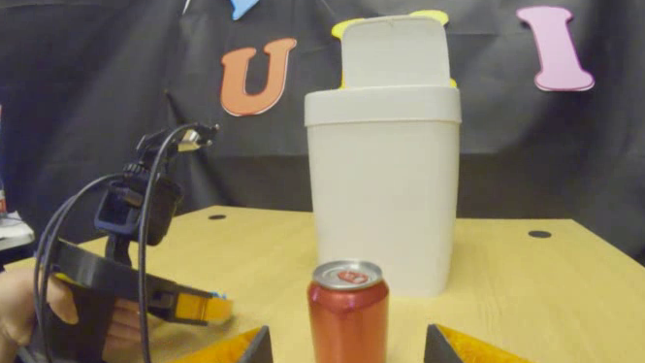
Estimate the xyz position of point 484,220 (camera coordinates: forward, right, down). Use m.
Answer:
(0.689, 0.400, 0.107)

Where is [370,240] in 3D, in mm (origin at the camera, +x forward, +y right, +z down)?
(378, 60, 83)

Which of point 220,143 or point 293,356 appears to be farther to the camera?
point 220,143

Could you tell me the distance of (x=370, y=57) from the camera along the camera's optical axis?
0.519m

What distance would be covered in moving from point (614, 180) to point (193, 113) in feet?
4.509

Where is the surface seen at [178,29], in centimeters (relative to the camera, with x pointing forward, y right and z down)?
(110.1, -64.5, -76.0)

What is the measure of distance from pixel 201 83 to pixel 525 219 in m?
1.187

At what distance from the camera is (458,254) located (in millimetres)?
492

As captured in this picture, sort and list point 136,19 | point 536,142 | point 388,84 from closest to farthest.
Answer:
point 388,84
point 536,142
point 136,19

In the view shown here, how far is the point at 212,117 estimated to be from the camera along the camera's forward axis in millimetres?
1059

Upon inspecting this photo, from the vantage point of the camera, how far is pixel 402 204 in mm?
353

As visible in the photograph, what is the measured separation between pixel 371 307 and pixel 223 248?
1.536 feet

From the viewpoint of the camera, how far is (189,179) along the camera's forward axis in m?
1.129

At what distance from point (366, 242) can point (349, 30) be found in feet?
1.412

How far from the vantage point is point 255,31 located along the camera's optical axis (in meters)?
0.997

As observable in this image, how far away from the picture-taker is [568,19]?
50.7 centimetres

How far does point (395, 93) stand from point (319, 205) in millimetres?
186

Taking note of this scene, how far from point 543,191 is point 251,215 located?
2.657 ft

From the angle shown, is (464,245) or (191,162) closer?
(464,245)

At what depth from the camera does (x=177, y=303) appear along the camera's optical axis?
244 millimetres

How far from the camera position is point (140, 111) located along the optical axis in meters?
0.990

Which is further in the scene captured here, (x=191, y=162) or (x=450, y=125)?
(x=191, y=162)

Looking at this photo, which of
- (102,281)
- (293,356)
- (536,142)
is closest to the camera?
(102,281)
